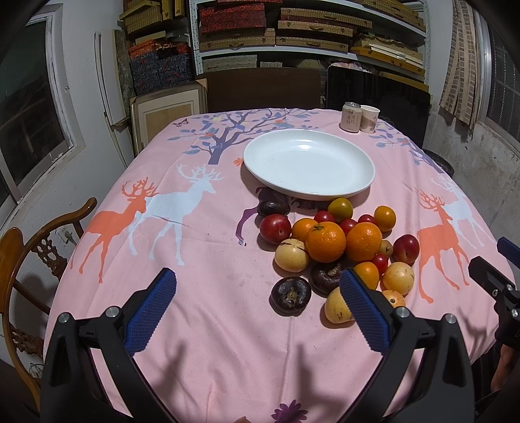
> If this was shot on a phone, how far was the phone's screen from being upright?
43 deg
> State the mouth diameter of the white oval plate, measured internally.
248 mm
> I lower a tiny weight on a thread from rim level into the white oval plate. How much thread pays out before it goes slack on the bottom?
29 mm
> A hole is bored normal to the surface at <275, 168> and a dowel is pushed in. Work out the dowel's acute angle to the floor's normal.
2 deg
